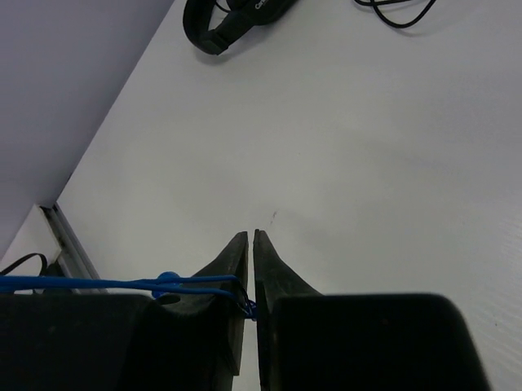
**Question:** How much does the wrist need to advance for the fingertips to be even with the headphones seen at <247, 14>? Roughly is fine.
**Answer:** approx. 29 cm

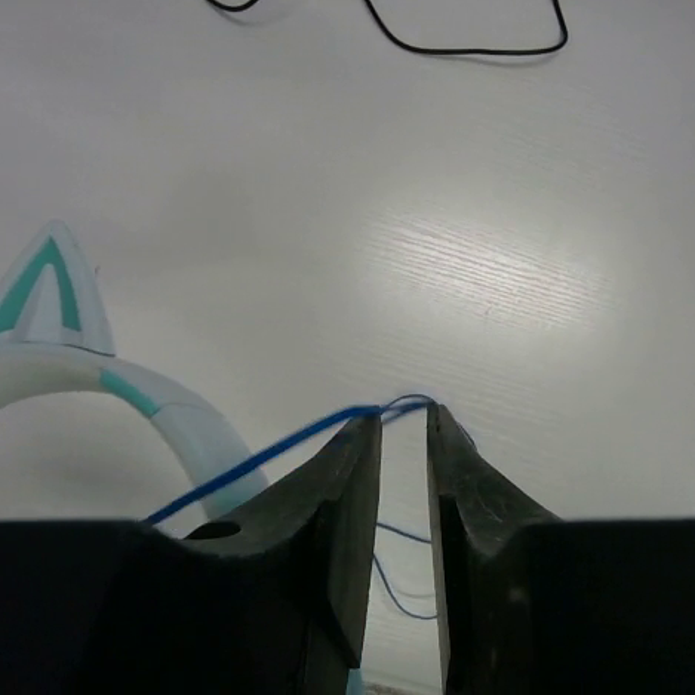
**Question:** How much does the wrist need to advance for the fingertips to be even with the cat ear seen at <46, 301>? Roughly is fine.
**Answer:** approx. 4 cm

